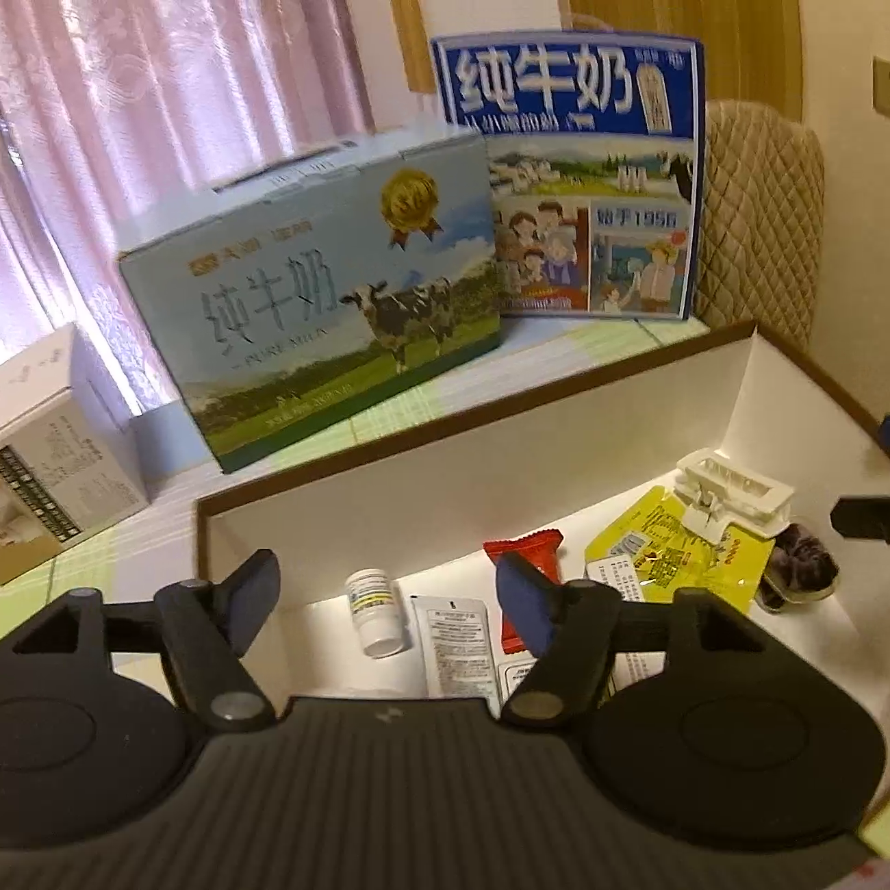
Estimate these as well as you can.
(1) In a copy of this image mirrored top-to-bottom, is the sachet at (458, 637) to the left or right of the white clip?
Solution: left
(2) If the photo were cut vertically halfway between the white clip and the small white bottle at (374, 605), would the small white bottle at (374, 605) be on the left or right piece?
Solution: left
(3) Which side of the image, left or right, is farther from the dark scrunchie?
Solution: left
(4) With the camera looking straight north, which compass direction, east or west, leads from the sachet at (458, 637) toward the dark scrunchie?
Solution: east
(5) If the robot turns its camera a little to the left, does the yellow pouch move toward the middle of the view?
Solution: no
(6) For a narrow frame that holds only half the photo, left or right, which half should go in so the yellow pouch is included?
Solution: right
